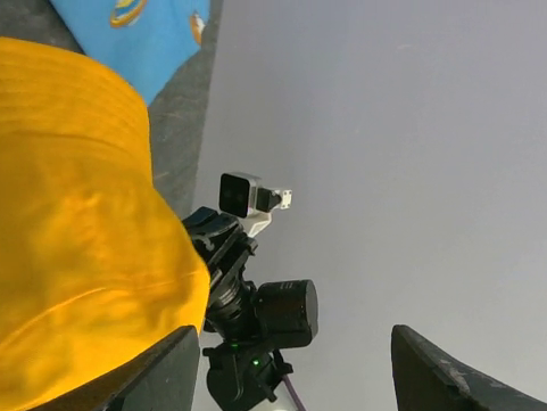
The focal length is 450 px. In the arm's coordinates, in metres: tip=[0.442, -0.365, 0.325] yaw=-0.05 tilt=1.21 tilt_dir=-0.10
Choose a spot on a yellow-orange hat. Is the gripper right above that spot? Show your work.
Yellow-orange hat: pixel (66, 268)
Where the gripper would land: (10, 236)
Gap right in the picture ≈ 0.002 m
Gap up in the picture ≈ -0.015 m
Picture right, in the arm's axes = (cos(yaw), sin(yaw)) = (cos(-0.05), sin(-0.05)) = (0.999, -0.050)
Picture up, in the arm's axes = (-sin(yaw), cos(yaw)) = (0.050, 0.999)
Move = gap right × picture right + gap up × picture up = 0.002 × (0.999, -0.050) + (-0.015) × (0.050, 0.999) = (0.001, -0.015) m
Goal = tip + move = (0.442, -0.365) + (0.001, -0.015) = (0.443, -0.380) m
Distance to move = √(0.001² + (-0.015)²) = 0.015 m
Lined up (within 0.02 m)? 0.015 < 0.02, so yes
